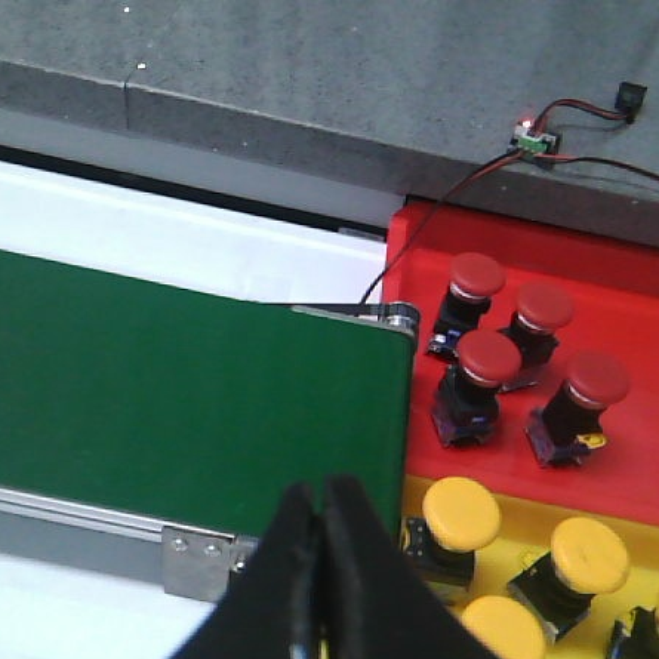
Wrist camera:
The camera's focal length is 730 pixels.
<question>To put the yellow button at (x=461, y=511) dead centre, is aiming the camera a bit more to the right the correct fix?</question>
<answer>yes</answer>
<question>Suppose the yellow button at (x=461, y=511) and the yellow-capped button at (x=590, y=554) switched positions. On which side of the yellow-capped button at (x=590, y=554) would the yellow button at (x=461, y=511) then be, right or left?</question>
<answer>right</answer>
